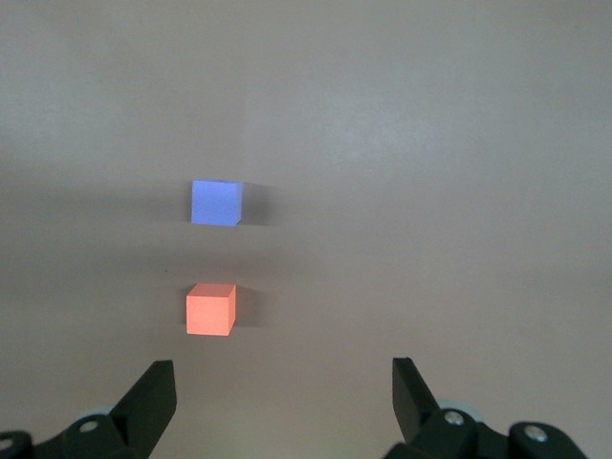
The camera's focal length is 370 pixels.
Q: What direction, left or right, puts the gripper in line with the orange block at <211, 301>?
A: Left
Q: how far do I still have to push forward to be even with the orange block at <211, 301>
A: About 15 in
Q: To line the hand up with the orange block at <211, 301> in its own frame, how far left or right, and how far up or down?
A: Left: 5 in / down: 3 in
